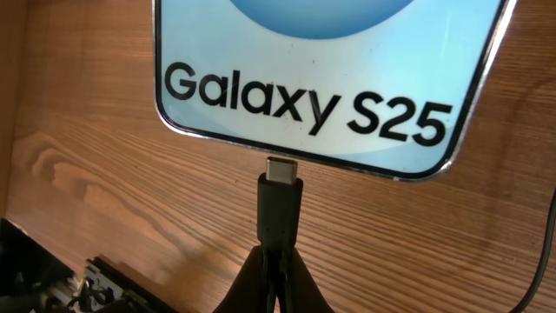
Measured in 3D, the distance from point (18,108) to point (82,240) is 40.0cm.
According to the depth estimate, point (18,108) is 67.3cm from the camera.
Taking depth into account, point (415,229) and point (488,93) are 13.5cm apart.
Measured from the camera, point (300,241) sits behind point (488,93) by 7.8cm.
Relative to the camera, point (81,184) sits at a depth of 53.5cm.
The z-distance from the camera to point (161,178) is 42.8cm.
